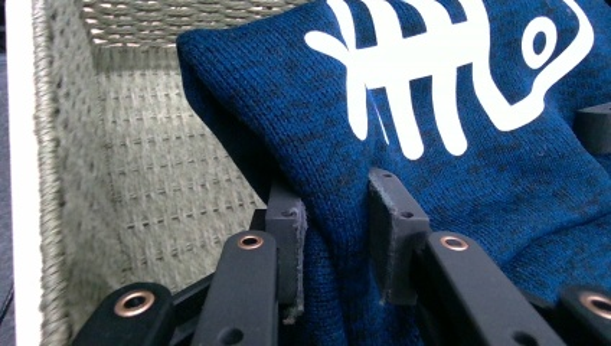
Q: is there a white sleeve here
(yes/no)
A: no
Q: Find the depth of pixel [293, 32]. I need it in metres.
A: roughly 0.086m
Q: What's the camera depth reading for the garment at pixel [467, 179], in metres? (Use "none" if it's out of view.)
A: roughly 0.123m
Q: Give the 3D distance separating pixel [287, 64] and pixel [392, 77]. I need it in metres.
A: roughly 0.045m
